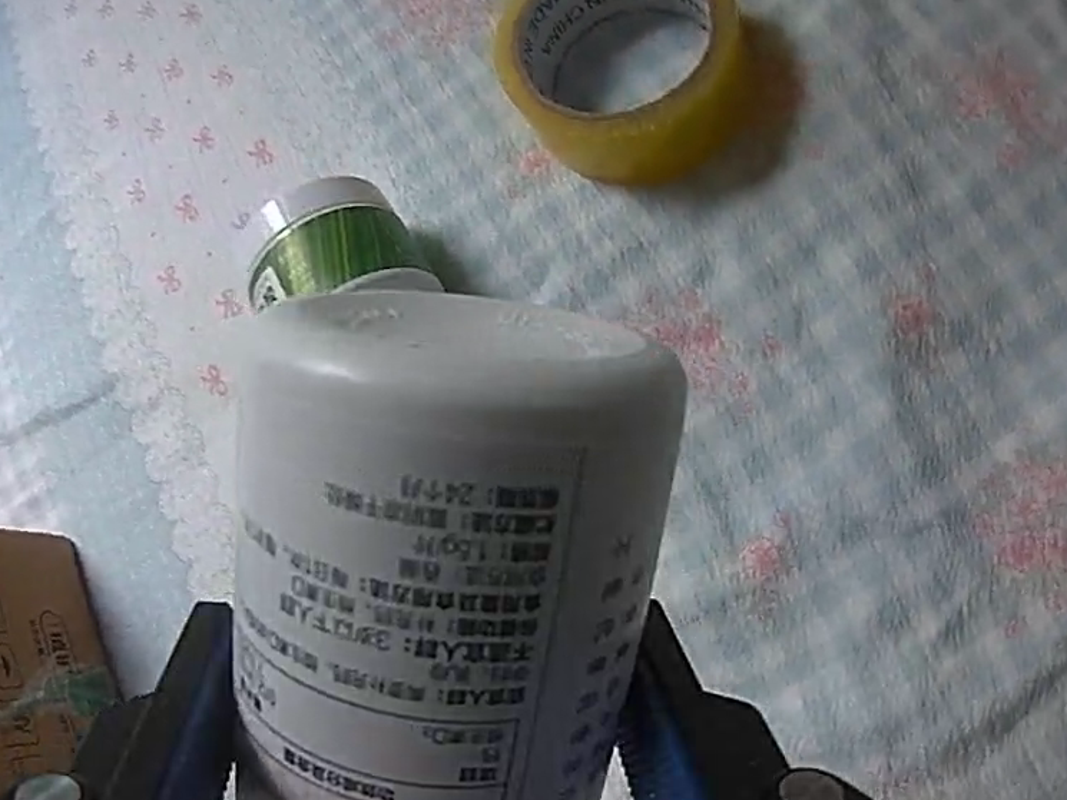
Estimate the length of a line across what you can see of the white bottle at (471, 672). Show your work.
True size ≈ 4.2 cm
Edge pixels: (234, 668), (628, 676)
Size in pixels = sqrt((628 - 234)^2 + (676 - 668)^2) = 394 px
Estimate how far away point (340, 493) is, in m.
0.08
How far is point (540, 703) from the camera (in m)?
0.08
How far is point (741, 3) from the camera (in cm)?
31.5
